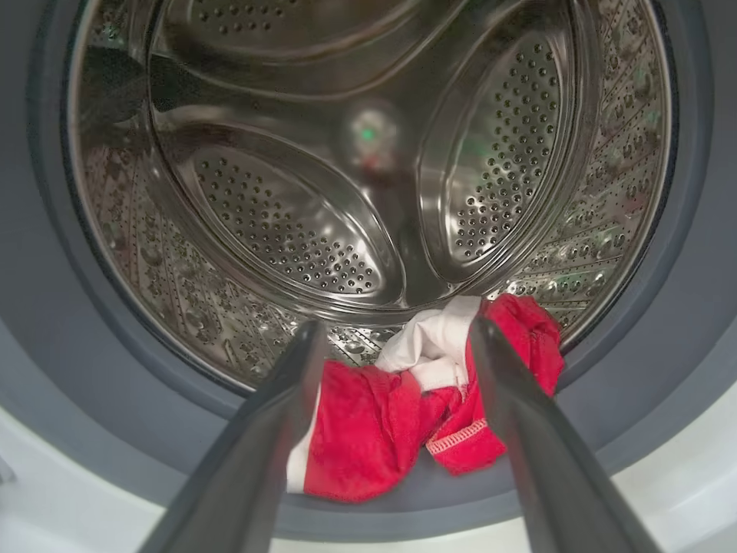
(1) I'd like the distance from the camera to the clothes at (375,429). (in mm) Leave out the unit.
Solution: 234
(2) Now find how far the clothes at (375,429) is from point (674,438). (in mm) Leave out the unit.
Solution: 156
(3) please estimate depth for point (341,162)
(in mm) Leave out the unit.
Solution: 431
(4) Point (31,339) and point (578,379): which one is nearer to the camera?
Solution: point (31,339)
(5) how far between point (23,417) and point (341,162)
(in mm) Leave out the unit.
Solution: 358
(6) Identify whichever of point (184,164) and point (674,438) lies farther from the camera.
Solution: point (184,164)
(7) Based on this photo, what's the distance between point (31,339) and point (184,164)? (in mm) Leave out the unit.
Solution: 292
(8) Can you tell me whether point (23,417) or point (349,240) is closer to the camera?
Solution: point (23,417)
